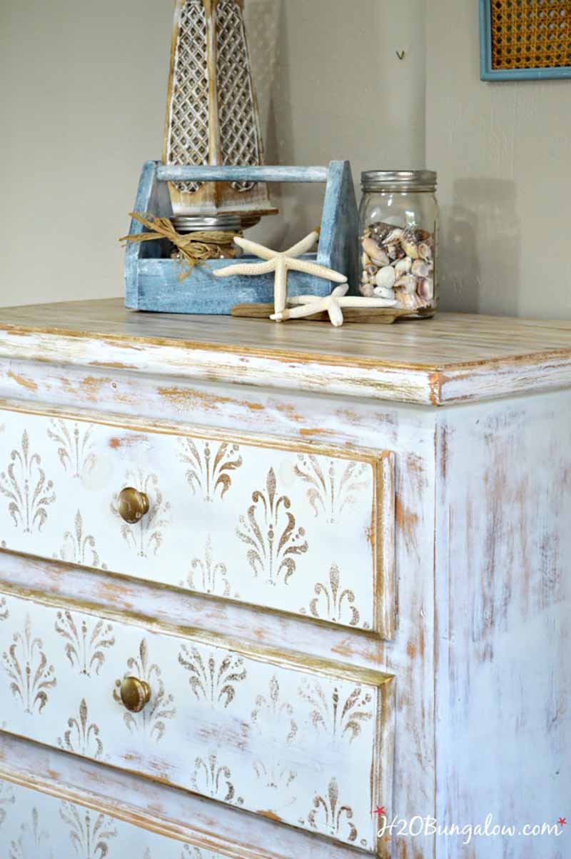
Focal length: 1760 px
Operator: How wide is the glass mason jar near (400, 239), so I know how far to open the claw?
Robot: 0.09 meters
Operator: I'm curious how long the glass mason jar near (400, 239) is.
Robot: 0.17 meters
Operator: Sanity check: how long is the white starfish near (280, 265) really?
Robot: 0.15 meters
